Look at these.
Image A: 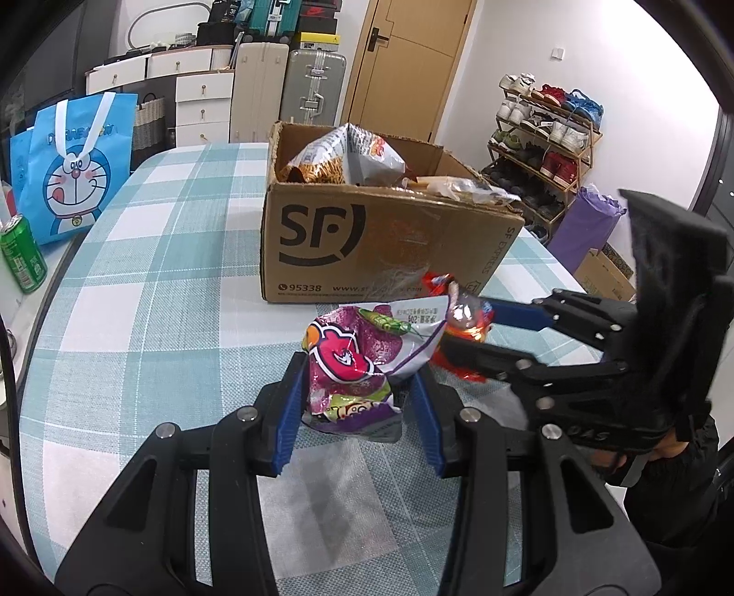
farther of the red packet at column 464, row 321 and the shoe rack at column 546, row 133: The shoe rack
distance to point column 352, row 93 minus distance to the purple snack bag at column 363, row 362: 2.075 m
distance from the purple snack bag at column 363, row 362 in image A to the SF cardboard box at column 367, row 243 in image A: 0.123 m
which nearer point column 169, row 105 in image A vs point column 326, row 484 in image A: Point column 326, row 484 in image A
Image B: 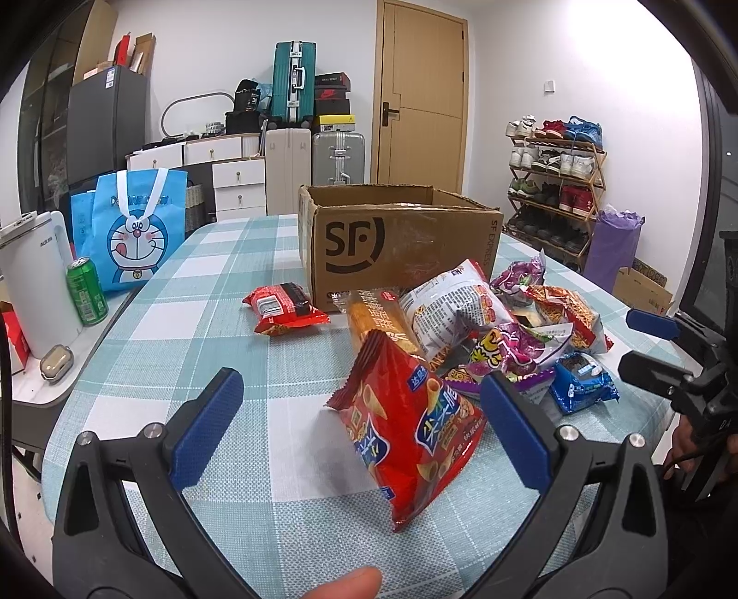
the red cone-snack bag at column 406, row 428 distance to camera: 0.124 m
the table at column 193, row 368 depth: 0.232 m
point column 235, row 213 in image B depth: 2.100 m
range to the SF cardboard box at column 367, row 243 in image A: 0.214 m
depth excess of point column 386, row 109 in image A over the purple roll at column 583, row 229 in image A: 1.089 m
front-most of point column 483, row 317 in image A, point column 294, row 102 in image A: Point column 483, row 317 in image A
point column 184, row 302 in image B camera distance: 0.336 m
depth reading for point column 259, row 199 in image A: 0.396 m
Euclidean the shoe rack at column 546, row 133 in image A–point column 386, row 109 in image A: 1.596 m
